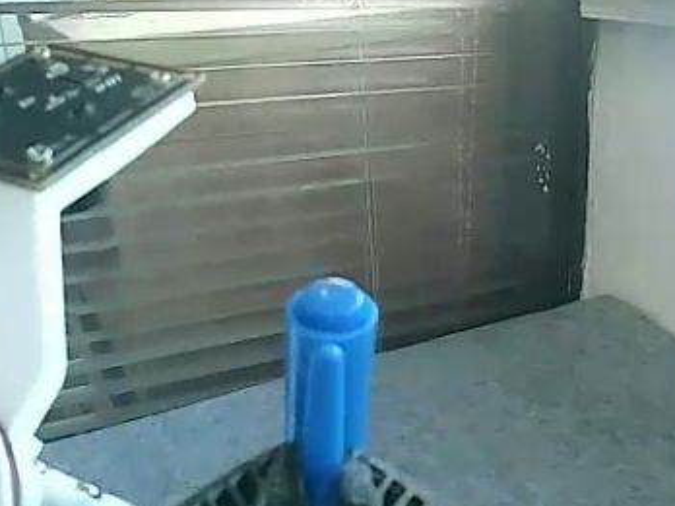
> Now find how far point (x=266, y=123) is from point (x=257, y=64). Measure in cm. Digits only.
4.2
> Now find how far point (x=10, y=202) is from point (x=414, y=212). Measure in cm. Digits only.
59.2
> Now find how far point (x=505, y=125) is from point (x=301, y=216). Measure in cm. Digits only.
18.5
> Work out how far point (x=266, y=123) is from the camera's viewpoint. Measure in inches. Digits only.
25.8
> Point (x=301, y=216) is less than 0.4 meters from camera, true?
Nope
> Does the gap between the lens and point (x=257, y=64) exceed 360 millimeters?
Yep
